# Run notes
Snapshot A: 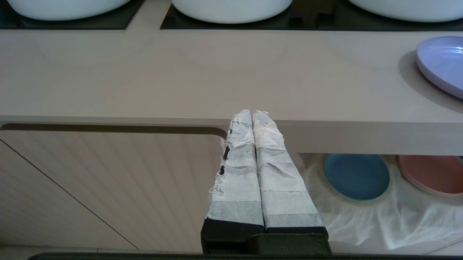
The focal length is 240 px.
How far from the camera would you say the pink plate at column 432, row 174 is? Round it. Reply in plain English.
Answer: The pink plate at column 432, row 174 appears at a camera distance of 71 centimetres.
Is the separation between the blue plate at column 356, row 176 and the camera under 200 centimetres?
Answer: Yes.
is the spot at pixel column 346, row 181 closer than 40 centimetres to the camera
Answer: No.
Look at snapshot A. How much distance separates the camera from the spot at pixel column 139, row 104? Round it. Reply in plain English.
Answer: From where the picture was taken, the spot at pixel column 139, row 104 is about 36 centimetres away.
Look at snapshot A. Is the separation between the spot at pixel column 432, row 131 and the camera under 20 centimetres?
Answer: No.
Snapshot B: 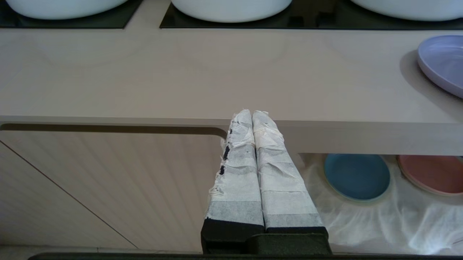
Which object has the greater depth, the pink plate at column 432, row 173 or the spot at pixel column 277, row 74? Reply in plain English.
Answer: Depth comparison of the pink plate at column 432, row 173 and the spot at pixel column 277, row 74: the farther is the pink plate at column 432, row 173.
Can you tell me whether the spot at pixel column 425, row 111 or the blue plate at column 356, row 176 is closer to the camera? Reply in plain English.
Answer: Comparing the spot at pixel column 425, row 111 and the blue plate at column 356, row 176, the smaller distance from the camera belongs to the spot at pixel column 425, row 111.
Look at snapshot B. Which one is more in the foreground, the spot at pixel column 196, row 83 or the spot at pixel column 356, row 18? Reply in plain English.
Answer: Depth-wise, of the spot at pixel column 196, row 83 and the spot at pixel column 356, row 18, the nearer is the spot at pixel column 196, row 83.
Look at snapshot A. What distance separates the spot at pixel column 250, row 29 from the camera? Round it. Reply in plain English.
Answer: The distance between the lens and the spot at pixel column 250, row 29 is 51 centimetres.
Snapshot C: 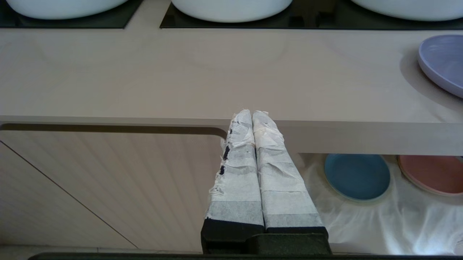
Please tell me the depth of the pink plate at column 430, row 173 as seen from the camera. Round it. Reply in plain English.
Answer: The pink plate at column 430, row 173 appears at a camera distance of 71 centimetres.
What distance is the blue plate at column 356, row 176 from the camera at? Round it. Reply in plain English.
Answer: The blue plate at column 356, row 176 appears at a camera distance of 72 centimetres.
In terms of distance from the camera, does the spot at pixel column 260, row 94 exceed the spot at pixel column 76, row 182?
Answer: No.
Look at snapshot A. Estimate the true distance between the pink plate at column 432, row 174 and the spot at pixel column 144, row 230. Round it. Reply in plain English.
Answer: The distance from the pink plate at column 432, row 174 to the spot at pixel column 144, row 230 is 91 centimetres.
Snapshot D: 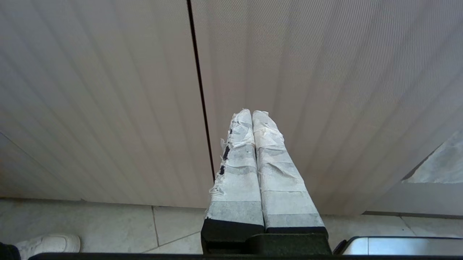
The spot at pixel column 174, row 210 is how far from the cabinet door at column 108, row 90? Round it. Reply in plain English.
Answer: A string stretched from the cabinet door at column 108, row 90 to the spot at pixel column 174, row 210 would measure 49 centimetres.
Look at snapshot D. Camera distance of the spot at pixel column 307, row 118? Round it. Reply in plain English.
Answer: The z-distance from the camera to the spot at pixel column 307, row 118 is 35 centimetres.
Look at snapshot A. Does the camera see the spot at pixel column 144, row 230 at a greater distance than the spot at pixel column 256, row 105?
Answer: Yes.
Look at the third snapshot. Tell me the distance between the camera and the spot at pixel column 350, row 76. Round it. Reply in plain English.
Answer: The camera sees the spot at pixel column 350, row 76 at a depth of 40 centimetres.
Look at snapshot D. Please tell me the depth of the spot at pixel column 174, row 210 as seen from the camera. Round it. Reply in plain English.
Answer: The z-distance from the camera to the spot at pixel column 174, row 210 is 72 centimetres.
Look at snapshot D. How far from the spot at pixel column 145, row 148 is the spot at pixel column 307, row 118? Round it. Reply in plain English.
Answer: The vector from the spot at pixel column 307, row 118 to the spot at pixel column 145, row 148 has a length of 30 centimetres.
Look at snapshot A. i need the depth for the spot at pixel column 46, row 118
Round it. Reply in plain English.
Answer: The spot at pixel column 46, row 118 has a depth from the camera of 35 centimetres.
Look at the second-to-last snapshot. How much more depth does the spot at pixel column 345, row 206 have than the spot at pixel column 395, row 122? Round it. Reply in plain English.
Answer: The range offset of the spot at pixel column 345, row 206 beyond the spot at pixel column 395, row 122 is 35 centimetres.
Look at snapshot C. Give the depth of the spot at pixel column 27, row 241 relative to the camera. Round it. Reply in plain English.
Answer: The camera is separated from the spot at pixel column 27, row 241 by 96 centimetres.
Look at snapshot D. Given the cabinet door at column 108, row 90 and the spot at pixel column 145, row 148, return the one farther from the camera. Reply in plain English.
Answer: Given the cabinet door at column 108, row 90 and the spot at pixel column 145, row 148, the farther one from the lens is the spot at pixel column 145, row 148.
